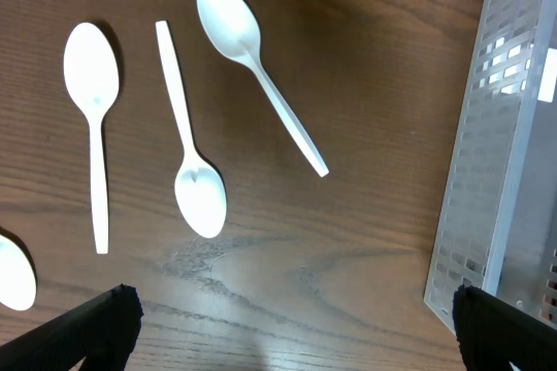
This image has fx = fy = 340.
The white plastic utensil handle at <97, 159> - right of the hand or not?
no

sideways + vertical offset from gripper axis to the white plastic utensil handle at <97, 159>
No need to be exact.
left 0.15 metres; down 0.02 metres

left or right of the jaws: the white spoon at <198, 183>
left

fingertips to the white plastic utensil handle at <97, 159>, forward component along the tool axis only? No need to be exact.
around 0.16 metres

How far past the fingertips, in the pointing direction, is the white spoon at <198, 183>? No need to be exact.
around 0.16 metres

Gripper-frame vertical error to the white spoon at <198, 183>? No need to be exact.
down 0.04 metres

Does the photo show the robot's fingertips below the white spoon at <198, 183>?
yes

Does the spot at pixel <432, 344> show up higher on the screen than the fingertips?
no

